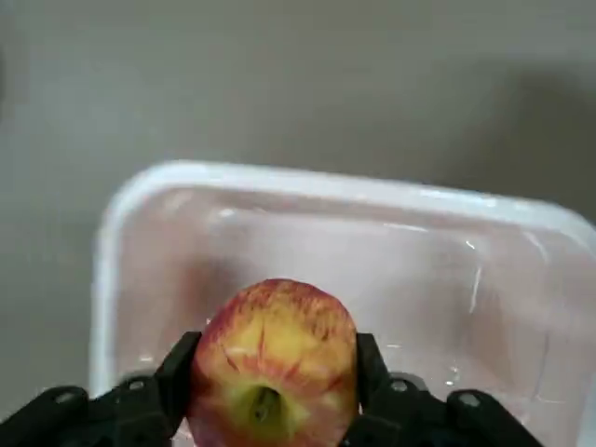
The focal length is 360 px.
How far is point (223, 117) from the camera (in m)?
0.362
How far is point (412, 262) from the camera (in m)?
0.363
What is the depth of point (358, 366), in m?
0.127
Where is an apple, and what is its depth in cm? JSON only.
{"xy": [274, 365], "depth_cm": 11.4}
